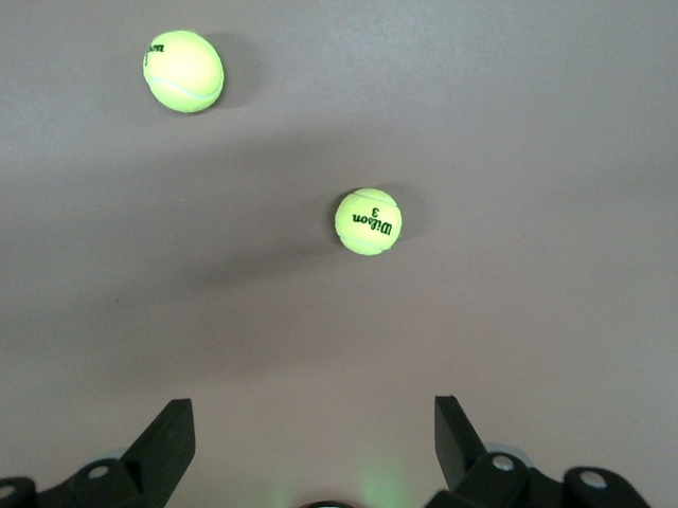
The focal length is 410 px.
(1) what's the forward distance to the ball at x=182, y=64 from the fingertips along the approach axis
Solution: about 0.203 m
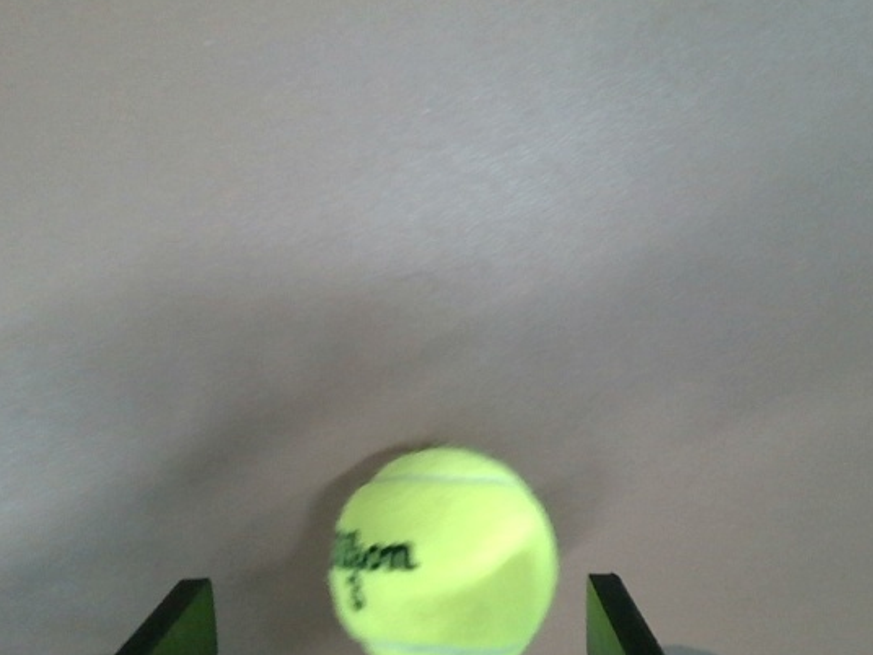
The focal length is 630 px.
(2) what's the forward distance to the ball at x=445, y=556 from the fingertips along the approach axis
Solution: about 0.006 m
